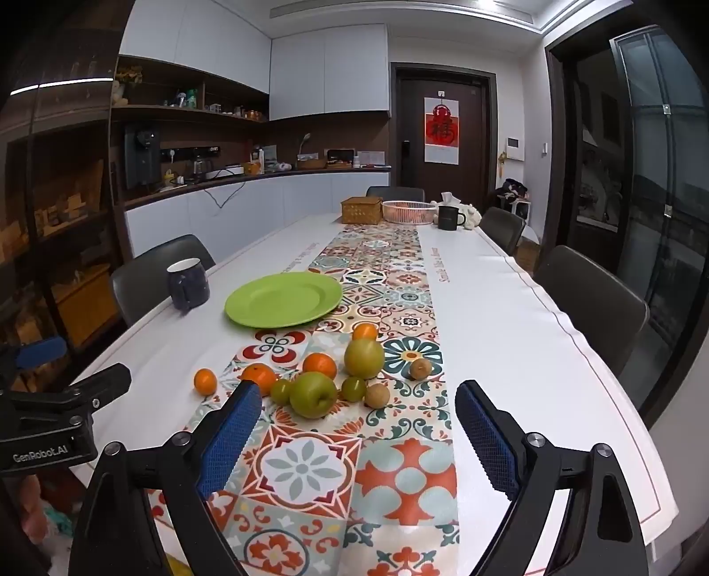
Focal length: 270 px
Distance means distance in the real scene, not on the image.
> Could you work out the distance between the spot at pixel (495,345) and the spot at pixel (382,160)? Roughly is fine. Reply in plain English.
About 220 cm apart.
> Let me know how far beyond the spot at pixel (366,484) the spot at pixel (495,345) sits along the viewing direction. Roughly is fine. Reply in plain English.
My estimate is 17 cm.
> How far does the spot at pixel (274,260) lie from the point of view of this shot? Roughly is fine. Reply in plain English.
That's 73 cm.
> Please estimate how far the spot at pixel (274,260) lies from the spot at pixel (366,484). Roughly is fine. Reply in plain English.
That's roughly 65 cm.
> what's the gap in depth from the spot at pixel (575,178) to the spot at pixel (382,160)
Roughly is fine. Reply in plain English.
Something like 79 cm.
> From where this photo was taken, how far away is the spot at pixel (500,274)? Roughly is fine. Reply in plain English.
63 cm or so.
